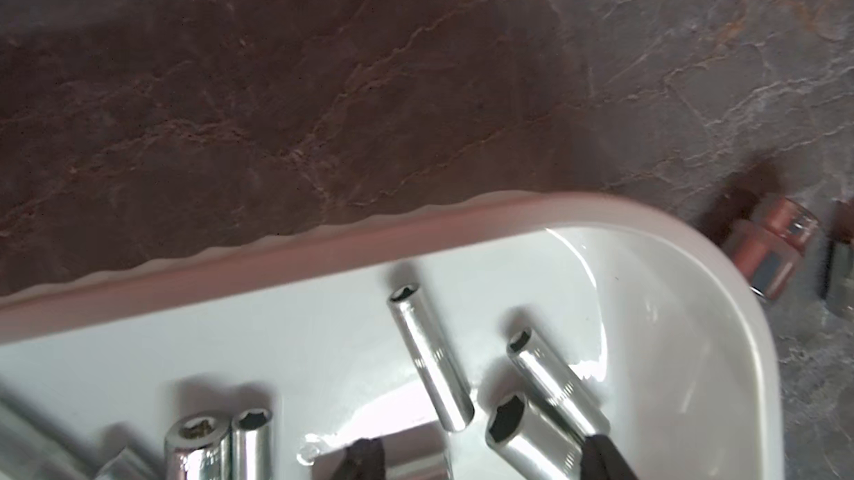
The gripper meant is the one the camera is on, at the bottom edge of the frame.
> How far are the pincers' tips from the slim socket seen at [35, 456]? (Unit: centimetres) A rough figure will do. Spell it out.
Fourteen centimetres.
